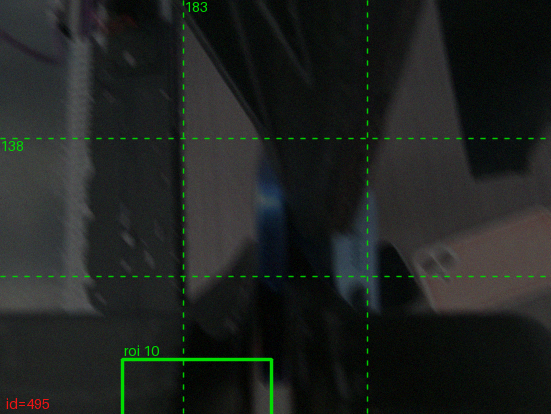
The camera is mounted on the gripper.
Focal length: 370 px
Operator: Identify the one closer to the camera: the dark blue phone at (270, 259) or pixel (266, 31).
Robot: pixel (266, 31)
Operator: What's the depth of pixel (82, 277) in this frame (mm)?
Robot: 413
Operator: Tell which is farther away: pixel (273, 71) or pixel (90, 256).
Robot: pixel (90, 256)
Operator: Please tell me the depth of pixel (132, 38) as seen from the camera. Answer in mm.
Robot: 463
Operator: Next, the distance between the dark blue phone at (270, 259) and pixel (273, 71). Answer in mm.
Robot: 47
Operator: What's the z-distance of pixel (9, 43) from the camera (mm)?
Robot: 475
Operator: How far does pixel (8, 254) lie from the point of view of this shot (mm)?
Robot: 427
